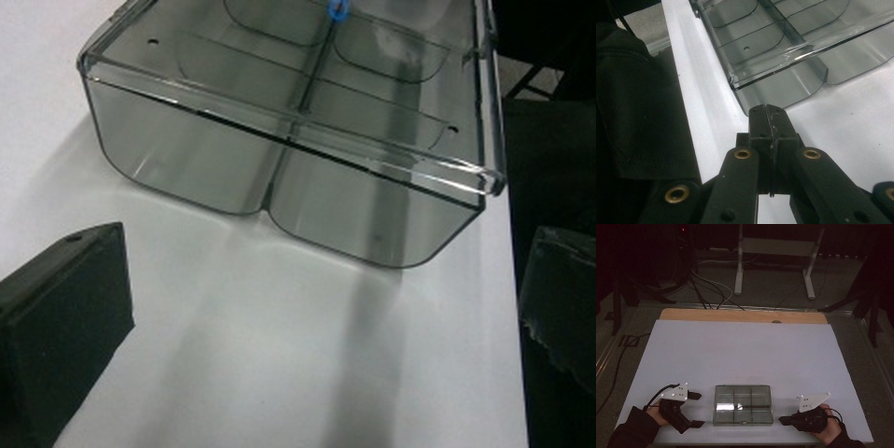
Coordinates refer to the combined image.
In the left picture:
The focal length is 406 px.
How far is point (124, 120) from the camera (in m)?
0.123
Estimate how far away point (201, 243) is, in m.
0.143
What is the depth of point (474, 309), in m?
0.149
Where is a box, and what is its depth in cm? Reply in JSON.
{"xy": [293, 122], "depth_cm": 11.4}
